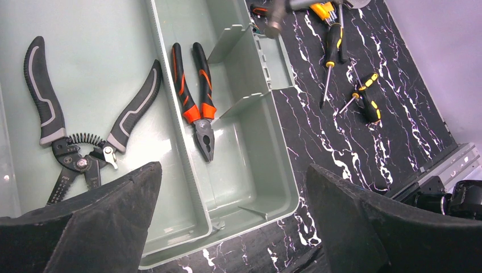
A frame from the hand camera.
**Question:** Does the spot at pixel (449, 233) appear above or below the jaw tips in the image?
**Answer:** Below

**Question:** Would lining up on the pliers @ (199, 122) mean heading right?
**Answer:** No

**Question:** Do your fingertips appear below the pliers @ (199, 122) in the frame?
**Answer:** Yes

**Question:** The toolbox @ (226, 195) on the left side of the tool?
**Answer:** Yes

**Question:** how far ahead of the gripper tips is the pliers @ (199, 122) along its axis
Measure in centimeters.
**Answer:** Approx. 18.4 cm

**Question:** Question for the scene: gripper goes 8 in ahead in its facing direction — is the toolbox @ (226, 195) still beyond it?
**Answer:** No

